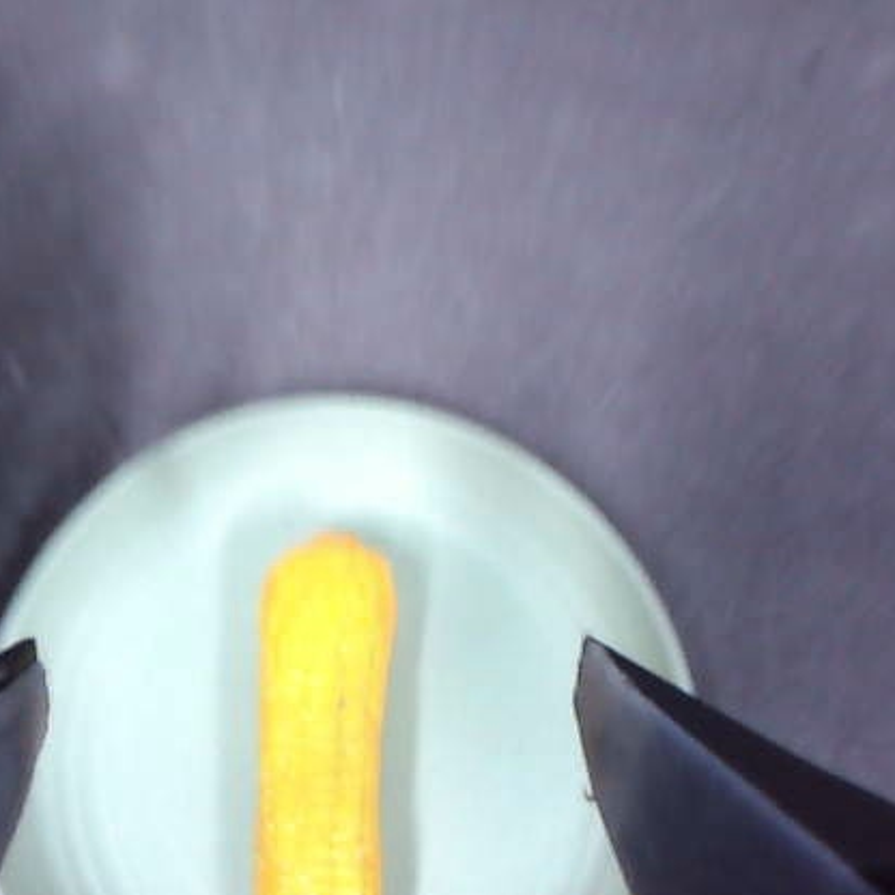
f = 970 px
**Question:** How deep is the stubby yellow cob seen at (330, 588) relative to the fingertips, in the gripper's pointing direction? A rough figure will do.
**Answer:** around 12 centimetres

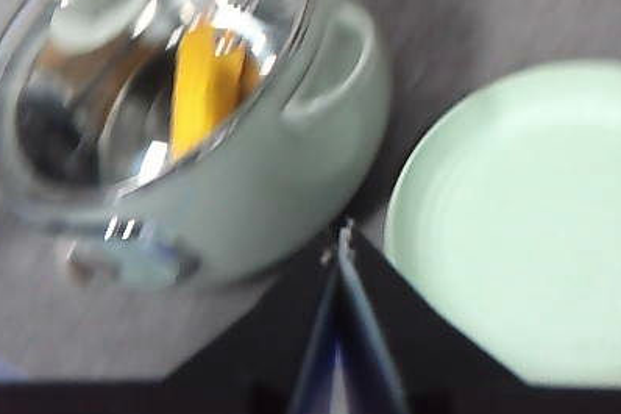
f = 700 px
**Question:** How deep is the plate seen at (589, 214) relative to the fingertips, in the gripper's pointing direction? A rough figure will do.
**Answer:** around 23 centimetres

